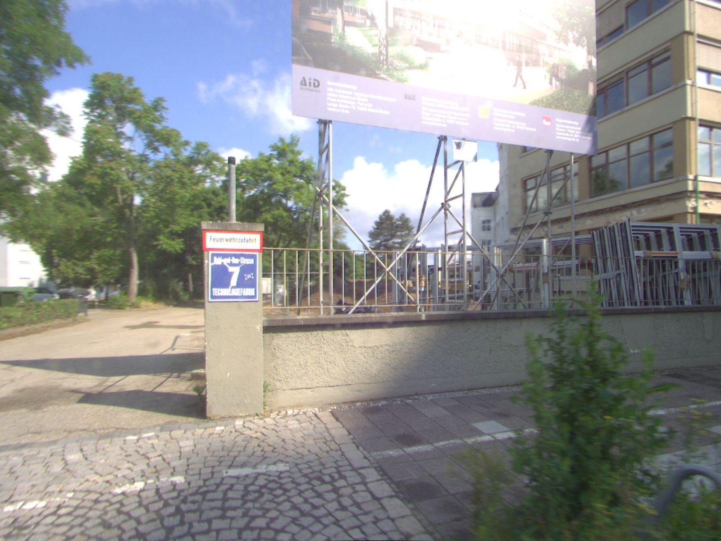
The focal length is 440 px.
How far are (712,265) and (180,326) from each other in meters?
17.7

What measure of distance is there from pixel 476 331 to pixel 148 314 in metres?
23.6

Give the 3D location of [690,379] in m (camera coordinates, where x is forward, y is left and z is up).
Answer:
(6.50, -4.99, -1.59)

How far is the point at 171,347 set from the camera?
11502 mm

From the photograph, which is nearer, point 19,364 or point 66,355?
point 19,364

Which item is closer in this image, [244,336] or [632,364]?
[244,336]

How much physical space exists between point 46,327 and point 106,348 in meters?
6.76

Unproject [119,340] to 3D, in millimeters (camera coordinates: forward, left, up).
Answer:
(12980, 6944, -1950)

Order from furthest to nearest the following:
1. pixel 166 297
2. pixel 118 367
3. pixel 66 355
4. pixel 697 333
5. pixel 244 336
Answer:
pixel 166 297 > pixel 66 355 > pixel 118 367 > pixel 697 333 > pixel 244 336

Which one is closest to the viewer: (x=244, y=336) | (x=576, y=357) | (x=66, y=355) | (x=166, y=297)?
(x=244, y=336)

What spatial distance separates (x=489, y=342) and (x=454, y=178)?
2338mm

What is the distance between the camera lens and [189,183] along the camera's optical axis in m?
29.0

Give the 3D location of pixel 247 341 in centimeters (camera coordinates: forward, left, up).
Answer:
(488, 124, -75)

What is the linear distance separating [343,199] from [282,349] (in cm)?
2706

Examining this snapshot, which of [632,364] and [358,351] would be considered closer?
[358,351]

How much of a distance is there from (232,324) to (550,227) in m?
27.3

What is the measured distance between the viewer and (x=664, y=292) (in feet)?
28.6

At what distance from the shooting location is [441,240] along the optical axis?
6.75m

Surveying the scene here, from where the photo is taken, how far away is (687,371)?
22.9ft

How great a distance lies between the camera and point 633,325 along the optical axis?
6694mm

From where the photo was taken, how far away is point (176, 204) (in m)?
32.4

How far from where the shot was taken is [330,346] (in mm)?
5248

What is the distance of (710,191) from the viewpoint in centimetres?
2025
